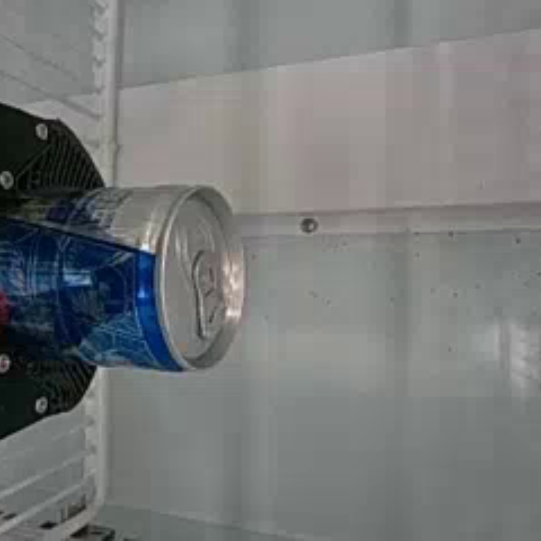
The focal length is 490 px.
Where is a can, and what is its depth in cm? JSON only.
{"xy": [93, 276], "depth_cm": 12.5}
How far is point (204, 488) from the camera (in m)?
0.30
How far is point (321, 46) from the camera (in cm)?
28.9
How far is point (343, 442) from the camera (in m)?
0.28
